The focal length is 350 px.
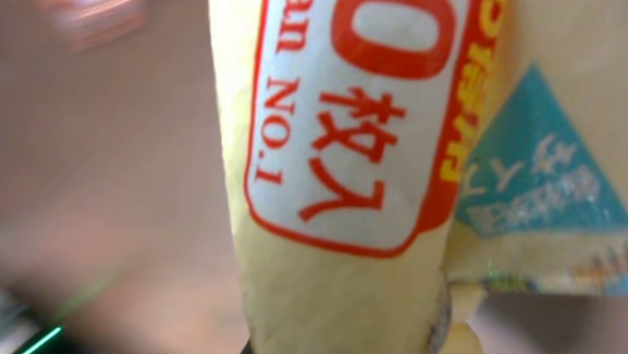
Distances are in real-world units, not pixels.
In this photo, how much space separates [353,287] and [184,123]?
0.468ft

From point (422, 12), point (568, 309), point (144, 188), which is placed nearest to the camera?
point (422, 12)

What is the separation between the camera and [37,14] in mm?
179

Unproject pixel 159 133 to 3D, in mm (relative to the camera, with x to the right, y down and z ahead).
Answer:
(-83, -23, 189)

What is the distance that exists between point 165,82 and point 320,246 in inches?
5.42

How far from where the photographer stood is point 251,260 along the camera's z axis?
0.065 m

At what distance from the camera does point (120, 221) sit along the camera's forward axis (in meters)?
0.273

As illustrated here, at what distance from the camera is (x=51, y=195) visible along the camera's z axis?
1.008ft

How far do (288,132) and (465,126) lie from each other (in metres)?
0.030

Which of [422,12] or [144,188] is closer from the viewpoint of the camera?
[422,12]

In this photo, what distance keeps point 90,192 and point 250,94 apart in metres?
0.263

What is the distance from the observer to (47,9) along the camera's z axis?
0.173 m

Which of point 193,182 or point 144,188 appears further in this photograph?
point 144,188

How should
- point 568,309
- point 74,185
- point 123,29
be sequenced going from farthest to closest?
point 74,185 > point 123,29 > point 568,309

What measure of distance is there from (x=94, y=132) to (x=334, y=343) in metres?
0.220

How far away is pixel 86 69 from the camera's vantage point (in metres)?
0.186

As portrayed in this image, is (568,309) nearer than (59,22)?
Yes

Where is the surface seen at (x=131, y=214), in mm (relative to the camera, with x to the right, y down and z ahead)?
(-135, 27, 258)

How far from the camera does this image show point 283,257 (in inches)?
2.45

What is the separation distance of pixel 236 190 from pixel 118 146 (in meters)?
0.183

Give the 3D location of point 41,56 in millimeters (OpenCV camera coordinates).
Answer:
(-155, -69, 198)

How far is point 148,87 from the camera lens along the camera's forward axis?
0.172 m

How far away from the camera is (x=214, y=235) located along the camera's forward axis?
22.1 centimetres
